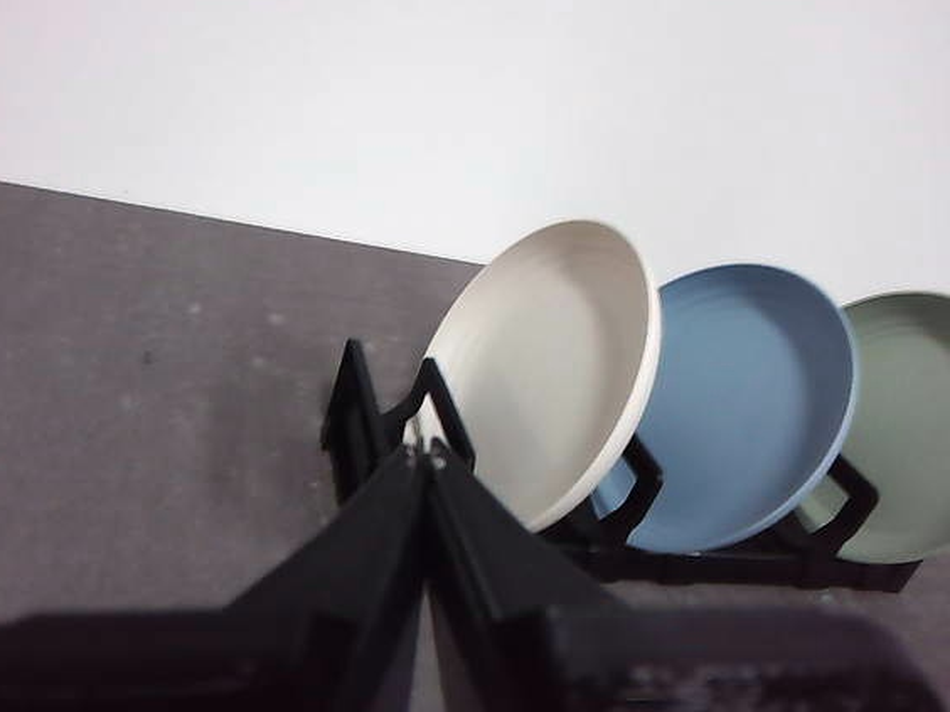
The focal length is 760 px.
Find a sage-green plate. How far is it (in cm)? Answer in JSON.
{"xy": [908, 419], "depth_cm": 54.1}
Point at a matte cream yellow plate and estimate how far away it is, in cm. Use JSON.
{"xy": [555, 359], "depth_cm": 46.5}
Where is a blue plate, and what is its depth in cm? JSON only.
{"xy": [750, 401], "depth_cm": 47.8}
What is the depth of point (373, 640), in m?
0.082
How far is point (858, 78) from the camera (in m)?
0.857
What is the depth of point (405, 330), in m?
0.681
